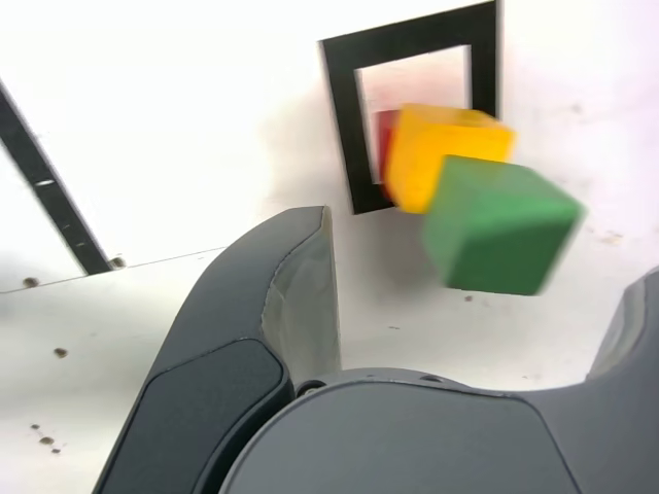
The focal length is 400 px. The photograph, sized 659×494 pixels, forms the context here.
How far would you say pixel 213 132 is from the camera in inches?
9.16

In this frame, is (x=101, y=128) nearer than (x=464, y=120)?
No

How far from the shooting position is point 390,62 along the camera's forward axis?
0.220 metres

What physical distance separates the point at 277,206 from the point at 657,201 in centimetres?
26.1

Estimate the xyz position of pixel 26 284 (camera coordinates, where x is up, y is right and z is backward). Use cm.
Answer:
(-2.6, -20.8, -27.6)

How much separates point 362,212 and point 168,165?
0.408 ft

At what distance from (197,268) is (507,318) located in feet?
0.796

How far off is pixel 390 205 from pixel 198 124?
0.421ft

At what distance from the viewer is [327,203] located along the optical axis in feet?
0.856

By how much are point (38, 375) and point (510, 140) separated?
37.4 cm

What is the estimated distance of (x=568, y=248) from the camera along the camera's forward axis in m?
0.291

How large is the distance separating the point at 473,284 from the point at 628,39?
185 mm

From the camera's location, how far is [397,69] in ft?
0.729

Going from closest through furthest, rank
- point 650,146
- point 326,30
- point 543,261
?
1. point 543,261
2. point 326,30
3. point 650,146

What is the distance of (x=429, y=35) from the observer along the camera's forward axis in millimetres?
214

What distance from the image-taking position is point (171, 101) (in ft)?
0.730

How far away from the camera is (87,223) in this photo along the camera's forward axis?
256 millimetres

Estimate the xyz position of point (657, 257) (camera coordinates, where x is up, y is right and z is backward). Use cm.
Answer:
(-0.8, 25.0, -30.1)

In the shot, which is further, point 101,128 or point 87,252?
point 87,252

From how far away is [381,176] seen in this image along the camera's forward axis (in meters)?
0.253

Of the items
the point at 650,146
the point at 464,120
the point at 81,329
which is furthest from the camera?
the point at 81,329

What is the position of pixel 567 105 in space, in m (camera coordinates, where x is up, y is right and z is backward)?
(0.085, 0.145, -0.239)

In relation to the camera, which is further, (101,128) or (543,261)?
(101,128)
